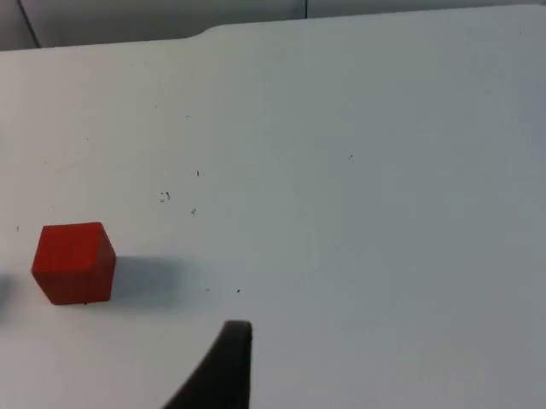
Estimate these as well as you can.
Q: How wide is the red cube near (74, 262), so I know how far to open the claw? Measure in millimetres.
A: 71 millimetres.
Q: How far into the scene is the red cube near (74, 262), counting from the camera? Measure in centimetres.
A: 42.1 centimetres.
